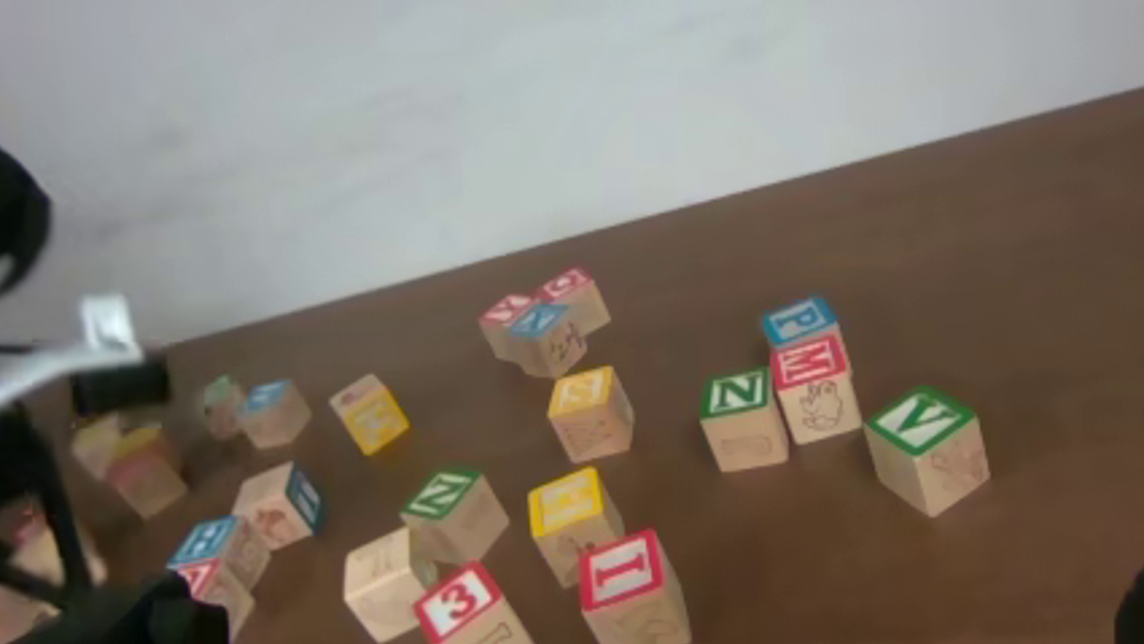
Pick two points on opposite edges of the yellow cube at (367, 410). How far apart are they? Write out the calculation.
Physical size ≈ 3.9 cm
Endpoints: (352, 387), (390, 443)
Size in the image = √((390 - 352)² + (443 - 387)²) = 68 px
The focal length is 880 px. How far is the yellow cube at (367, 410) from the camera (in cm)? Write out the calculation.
Distance = focal length × physical size / size in the image = 880 × 3.9 / 68 = 50.5 cm
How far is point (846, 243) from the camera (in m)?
0.512
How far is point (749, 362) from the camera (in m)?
0.445
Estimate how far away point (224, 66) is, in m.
0.654
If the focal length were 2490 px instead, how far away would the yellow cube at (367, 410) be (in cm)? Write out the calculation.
Distance = focal length × physical size / size in the image = 2490 × 3.9 / 68 = 142.8 cm
